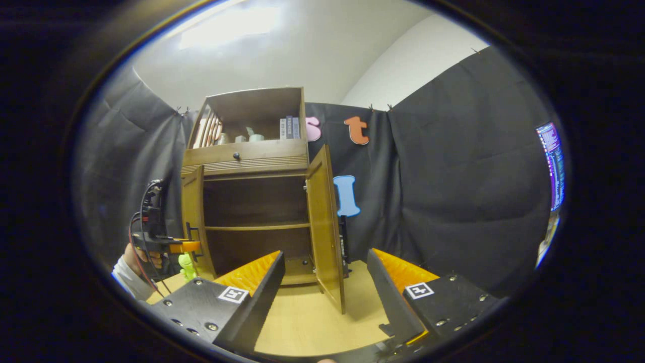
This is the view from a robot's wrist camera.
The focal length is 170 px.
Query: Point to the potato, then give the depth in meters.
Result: I don't see the potato anywhere in the frame.
